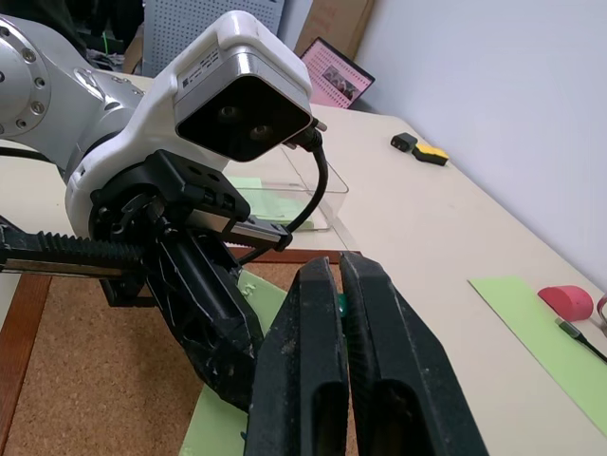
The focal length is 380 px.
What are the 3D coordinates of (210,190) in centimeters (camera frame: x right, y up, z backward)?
(-3.3, 1.5, -14.1)

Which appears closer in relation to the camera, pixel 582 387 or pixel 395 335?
pixel 395 335

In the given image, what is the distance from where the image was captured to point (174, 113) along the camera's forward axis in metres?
0.14

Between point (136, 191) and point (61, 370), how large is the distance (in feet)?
0.46

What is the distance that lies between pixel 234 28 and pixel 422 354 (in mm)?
108

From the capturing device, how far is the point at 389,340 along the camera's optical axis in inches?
2.55

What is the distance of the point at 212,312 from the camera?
0.374 ft

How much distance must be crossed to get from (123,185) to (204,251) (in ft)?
0.13

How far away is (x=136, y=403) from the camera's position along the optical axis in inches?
8.39

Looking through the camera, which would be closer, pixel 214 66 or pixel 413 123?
pixel 214 66

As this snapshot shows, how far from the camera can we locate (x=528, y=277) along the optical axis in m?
0.51

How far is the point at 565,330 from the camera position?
435 millimetres

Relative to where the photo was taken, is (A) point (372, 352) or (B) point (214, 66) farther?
(B) point (214, 66)

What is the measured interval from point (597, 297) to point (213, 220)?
2.050 ft

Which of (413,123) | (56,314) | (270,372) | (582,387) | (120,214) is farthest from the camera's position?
(413,123)

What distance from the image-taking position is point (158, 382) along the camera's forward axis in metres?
0.23

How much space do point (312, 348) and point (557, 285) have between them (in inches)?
23.16

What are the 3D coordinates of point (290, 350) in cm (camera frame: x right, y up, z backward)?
(-0.1, -2.1, -6.5)

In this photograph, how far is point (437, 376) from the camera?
0.199 feet

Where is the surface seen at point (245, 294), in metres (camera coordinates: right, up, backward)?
(-0.023, -0.027, -0.157)

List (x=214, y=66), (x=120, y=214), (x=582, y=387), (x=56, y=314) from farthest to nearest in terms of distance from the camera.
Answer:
(x=582, y=387)
(x=56, y=314)
(x=120, y=214)
(x=214, y=66)

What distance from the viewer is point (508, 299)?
452 mm

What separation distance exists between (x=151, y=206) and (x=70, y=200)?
0.05 metres
